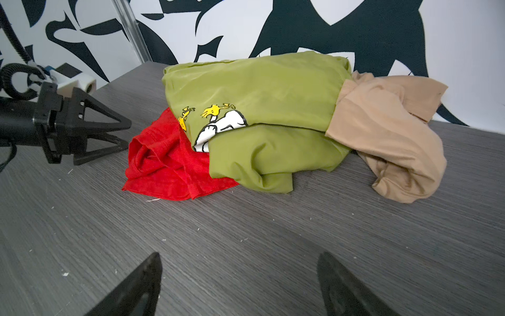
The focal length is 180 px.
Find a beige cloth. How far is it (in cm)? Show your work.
Pixel: (386, 108)
Endpoints: (326, 133), (441, 141)
Size in the image = sqrt((441 - 326)^2 + (141 - 133)^2) = 115 px
Physical size: about 13.3 cm
Depth = focal length * physical size / size in the image = 180 * 13.3 / 115 = 20.8 cm
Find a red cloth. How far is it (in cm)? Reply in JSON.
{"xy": [167, 171], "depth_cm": 27.9}
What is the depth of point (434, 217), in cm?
19.9
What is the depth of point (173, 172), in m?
0.28
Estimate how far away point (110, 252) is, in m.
0.21
